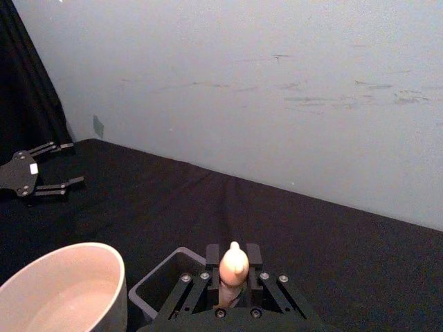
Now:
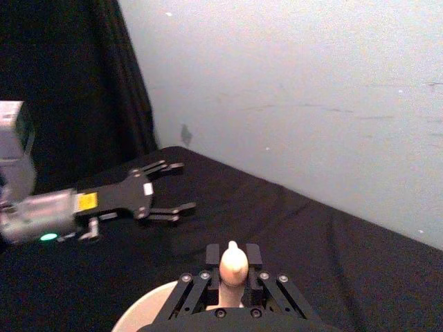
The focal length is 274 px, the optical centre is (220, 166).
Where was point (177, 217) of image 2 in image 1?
[64, 191]
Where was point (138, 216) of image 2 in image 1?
[22, 193]
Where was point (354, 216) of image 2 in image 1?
[245, 179]
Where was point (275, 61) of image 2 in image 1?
[163, 44]
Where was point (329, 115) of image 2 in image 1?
[213, 91]
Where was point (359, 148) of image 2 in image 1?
[239, 118]
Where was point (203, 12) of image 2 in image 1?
out of view
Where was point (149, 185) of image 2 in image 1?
[35, 165]
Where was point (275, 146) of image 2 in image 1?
[176, 126]
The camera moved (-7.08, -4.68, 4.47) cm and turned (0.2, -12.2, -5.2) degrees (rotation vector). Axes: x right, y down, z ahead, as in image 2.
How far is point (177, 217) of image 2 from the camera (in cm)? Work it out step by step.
Match in image 1: (64, 191)
Lens distortion: small
Without the rotation = (64, 191) rotated by (-0.2, 12.2, 5.2) degrees = (132, 179)
Disparity in x = 132 − 177 = -45 px
Pixels from centre = 132 − 220 = -88 px
Depth = (focal length × move right − pixels from centre × move ahead) / disparity = (274 × (-7.08) − (-88) × 4.47) / (-45) = (-1939.92 − (-393.36)) / (-45) = -1546.56 / (-45) = 34.4 cm
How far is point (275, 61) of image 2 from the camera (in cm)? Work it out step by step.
Match in image 1: (163, 44)
Lens distortion: small
Without the rotation = (163, 44) rotated by (-0.2, 12.2, 5.2) degrees = (233, 45)
Disparity in x = 233 − 275 = -42 px
Pixels from centre = 233 − 220 = 13 px
Depth = (focal length × move right − pixels from centre × move ahead) / disparity = (274 × (-7.08) − 13 × 4.47) / (-42) = (-1939.92 − 58.11) / (-42) = -1998.03 / (-42) = 47.6 cm
